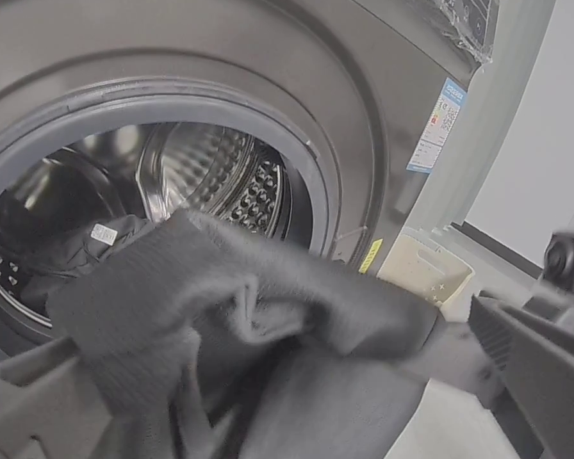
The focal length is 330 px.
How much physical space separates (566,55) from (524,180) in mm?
971

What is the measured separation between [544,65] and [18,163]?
9.147 ft

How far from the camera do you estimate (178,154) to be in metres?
0.512

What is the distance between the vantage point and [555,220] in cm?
193.7

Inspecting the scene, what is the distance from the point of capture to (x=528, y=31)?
1.506 m

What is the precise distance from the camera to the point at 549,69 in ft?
5.765

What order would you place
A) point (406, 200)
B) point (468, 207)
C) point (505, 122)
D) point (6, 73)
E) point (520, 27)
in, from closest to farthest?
point (6, 73), point (406, 200), point (520, 27), point (505, 122), point (468, 207)

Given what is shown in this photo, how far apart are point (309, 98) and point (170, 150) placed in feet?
1.099

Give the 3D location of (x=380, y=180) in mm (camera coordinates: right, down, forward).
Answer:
(97, -49, 337)

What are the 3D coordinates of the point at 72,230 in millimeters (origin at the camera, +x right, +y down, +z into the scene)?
(-304, 15, 441)

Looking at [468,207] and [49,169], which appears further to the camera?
[468,207]

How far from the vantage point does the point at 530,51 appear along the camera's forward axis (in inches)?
65.60

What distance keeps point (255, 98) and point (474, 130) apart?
187.8 centimetres

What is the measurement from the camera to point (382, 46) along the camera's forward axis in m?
0.225

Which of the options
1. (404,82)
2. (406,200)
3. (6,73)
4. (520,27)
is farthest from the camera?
(520,27)

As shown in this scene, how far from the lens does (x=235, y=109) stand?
7.81 inches

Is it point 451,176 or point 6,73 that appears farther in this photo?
point 451,176

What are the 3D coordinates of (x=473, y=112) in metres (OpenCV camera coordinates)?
(1.002, -0.585, 1.542)

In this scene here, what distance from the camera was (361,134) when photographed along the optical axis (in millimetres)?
283

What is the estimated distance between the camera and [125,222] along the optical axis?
0.448 m

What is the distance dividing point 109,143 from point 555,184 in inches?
101.23

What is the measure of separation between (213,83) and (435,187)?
177.0 cm

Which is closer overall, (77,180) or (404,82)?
(404,82)
